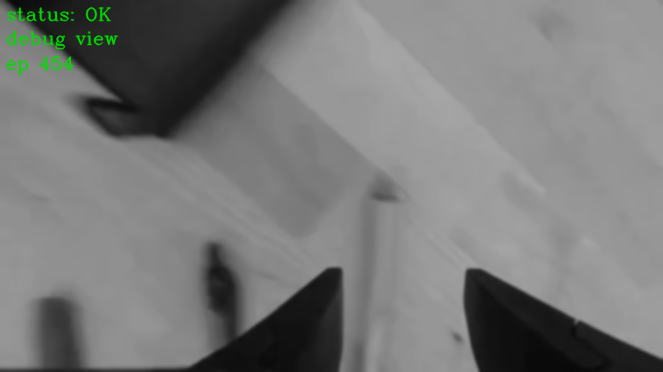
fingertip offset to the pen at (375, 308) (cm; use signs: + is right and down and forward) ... -0.4, +6.0, +7.9
